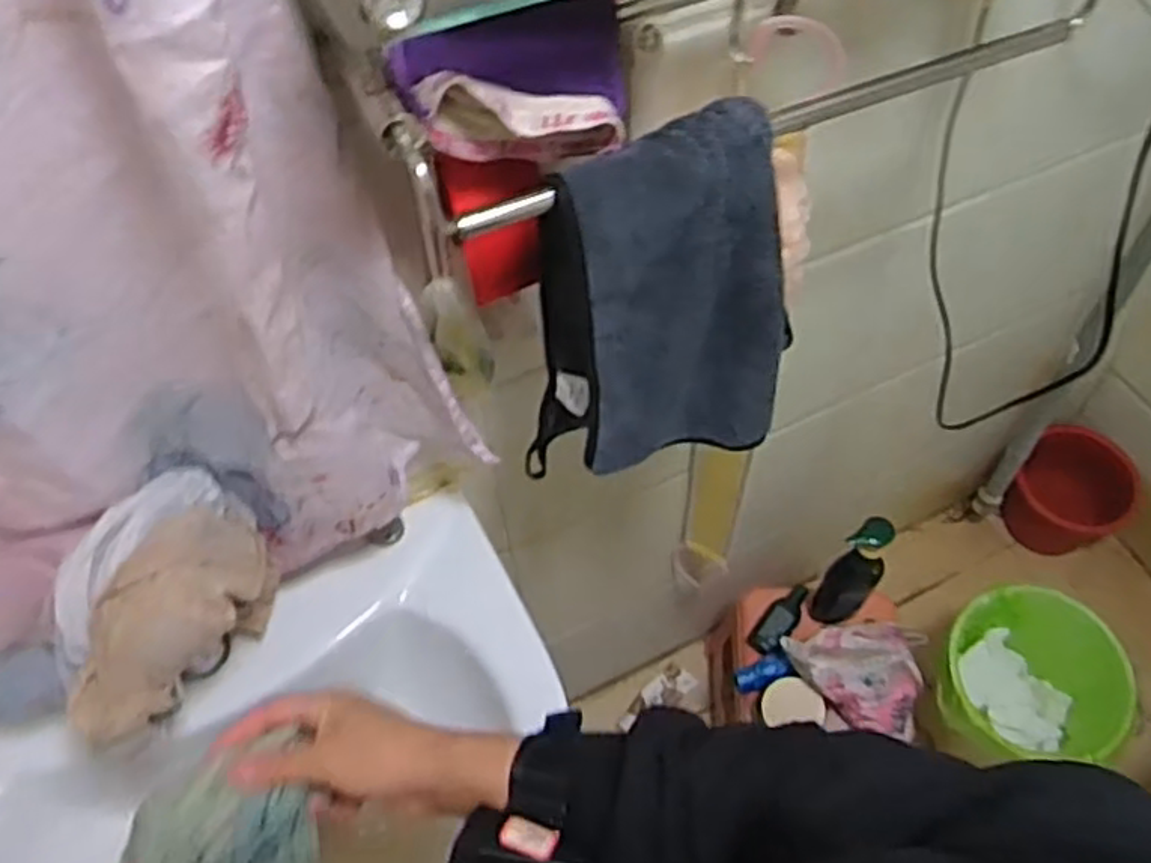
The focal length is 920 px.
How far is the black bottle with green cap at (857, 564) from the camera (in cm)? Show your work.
Edges: (890, 520), (820, 624)
True size ≈ 17.6 cm
Size in pixels = √((890 − 820)² + (624 − 520)²) = 125 px
Depth = focal length × true size / size in pixels = 920 × 17.6 / 125 = 129.5 cm
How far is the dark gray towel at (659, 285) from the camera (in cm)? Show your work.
Edges: (722, 98), (719, 449)
True size ≈ 24.0 cm
Size in pixels = √((722 − 719)² + (449 − 98)²) = 351 px
Depth = focal length × true size / size in pixels = 920 × 24.0 / 351 = 62.9 cm
